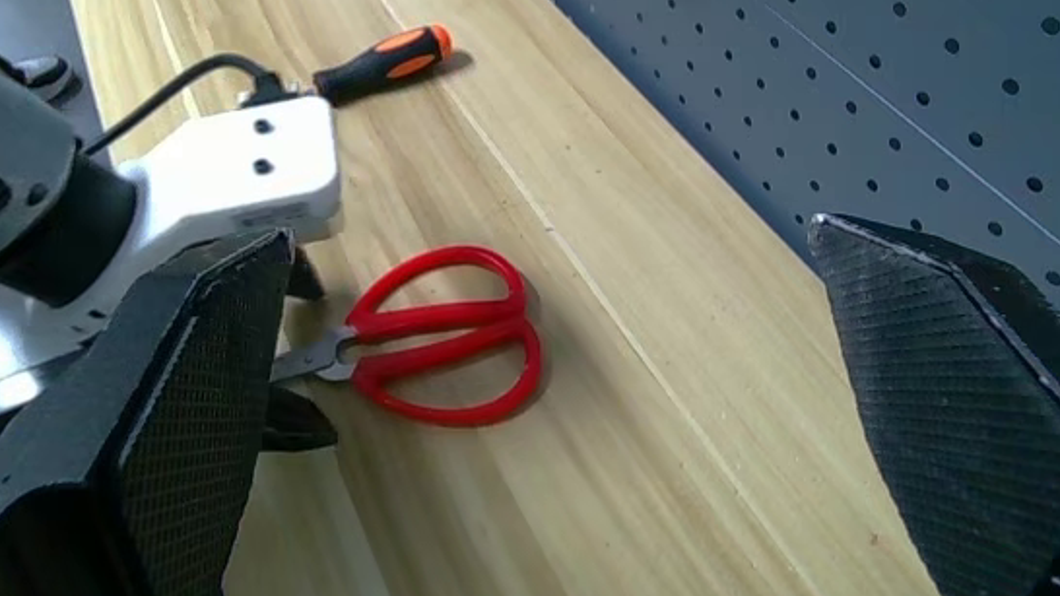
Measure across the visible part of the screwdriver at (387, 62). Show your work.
Actual size ≈ 8.7 cm
Edges: (318, 90), (449, 38)
Size in the image = sqrt((449 - 318)^2 + (90 - 38)^2) = 141 px
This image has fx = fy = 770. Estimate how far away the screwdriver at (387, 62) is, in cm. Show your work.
Distance = focal length * actual size / size in the image = 770 * 8.7 / 141 = 47.5 cm
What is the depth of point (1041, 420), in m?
0.063
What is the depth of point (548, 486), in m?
0.303
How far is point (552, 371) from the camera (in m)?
0.338
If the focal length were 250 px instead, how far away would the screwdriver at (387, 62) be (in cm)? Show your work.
Distance = focal length * actual size / size in the image = 250 * 8.7 / 141 = 15.4 cm
